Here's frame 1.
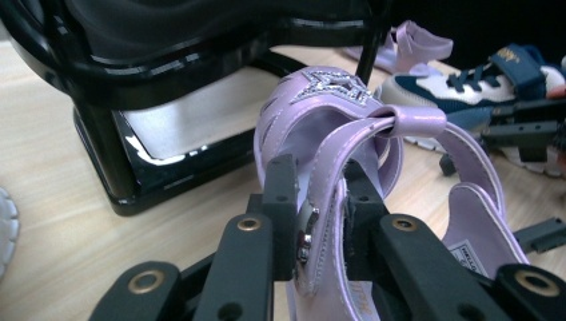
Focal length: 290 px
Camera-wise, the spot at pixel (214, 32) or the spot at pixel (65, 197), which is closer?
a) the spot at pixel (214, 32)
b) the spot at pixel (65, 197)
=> a)
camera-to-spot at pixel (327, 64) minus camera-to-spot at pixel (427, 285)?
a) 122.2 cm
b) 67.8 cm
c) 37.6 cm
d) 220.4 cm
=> c)
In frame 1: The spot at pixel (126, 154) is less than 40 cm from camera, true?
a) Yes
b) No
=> a)
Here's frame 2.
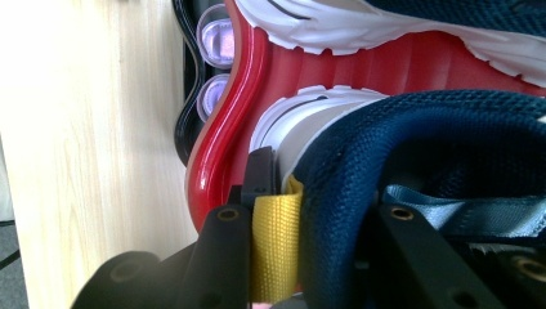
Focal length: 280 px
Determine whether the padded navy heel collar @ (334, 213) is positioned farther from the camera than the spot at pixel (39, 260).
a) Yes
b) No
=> b)
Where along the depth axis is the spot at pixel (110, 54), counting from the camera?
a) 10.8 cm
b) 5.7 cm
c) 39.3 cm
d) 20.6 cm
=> c)
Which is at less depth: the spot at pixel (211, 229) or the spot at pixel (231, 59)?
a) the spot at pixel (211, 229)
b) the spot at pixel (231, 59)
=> a)
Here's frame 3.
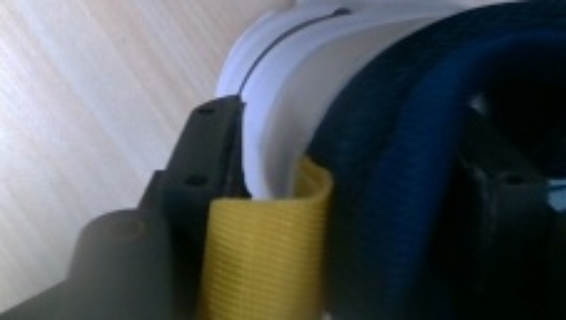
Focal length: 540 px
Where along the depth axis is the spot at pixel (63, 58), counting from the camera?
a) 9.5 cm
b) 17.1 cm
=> b)
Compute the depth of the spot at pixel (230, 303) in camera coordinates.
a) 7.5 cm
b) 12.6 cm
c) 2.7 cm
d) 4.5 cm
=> a)
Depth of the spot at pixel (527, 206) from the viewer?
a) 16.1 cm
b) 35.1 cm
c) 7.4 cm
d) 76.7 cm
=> c)
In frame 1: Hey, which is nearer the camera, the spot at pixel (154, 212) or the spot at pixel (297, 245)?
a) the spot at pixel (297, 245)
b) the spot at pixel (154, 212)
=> a)
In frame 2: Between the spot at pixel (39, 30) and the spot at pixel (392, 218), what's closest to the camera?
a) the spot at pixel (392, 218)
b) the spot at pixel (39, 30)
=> a)
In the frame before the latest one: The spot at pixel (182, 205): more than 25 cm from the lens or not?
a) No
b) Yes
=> b)
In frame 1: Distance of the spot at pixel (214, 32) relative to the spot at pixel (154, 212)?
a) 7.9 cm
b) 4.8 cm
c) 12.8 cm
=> c)
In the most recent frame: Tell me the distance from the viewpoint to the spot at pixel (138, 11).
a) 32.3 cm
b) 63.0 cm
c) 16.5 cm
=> c)
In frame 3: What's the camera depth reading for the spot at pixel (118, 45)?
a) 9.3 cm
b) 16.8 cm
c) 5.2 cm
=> b)
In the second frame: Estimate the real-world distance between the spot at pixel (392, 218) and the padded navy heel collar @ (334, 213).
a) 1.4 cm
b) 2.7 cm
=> a)
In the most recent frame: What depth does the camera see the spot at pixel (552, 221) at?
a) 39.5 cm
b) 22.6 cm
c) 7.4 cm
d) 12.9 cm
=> c)
